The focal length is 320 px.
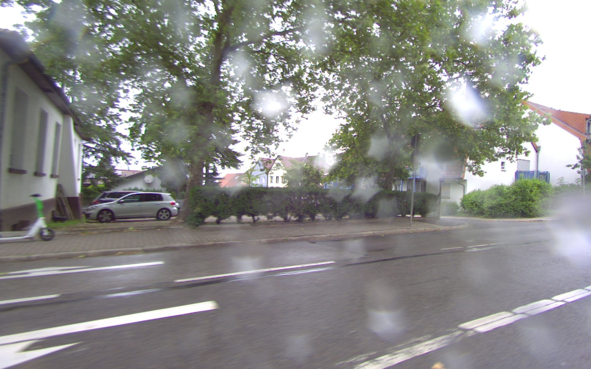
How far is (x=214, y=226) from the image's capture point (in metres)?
10.4

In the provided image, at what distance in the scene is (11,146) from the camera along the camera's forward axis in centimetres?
1064

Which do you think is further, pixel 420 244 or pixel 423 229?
pixel 423 229

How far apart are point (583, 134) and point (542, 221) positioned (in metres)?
22.8

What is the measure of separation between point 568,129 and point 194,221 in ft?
121

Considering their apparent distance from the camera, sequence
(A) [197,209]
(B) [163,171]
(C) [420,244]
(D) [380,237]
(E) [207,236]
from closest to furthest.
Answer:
(C) [420,244], (E) [207,236], (D) [380,237], (A) [197,209], (B) [163,171]

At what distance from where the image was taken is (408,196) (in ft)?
52.0

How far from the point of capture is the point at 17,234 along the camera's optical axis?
25.5 feet

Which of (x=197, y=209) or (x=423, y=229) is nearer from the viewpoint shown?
(x=197, y=209)

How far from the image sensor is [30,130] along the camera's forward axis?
38.1 feet

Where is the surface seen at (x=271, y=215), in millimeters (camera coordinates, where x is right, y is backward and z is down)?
(-908, -11984, 1119)

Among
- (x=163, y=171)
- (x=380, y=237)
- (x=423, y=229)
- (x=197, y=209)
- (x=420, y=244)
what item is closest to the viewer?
(x=420, y=244)

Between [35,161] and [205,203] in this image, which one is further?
[35,161]

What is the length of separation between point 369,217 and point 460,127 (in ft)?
18.9

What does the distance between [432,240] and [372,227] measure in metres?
2.55

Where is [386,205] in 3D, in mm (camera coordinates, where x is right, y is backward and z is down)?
(4177, -14452, 908)

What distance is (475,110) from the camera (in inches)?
450

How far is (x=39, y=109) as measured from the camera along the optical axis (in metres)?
13.3

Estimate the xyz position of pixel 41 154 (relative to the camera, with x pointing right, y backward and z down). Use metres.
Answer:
(-10.59, -13.43, -1.19)

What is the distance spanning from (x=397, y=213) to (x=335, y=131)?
21.8 feet

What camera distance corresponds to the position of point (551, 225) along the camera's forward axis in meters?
13.3

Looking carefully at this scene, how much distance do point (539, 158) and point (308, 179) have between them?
25.2 m

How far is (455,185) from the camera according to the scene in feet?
95.5
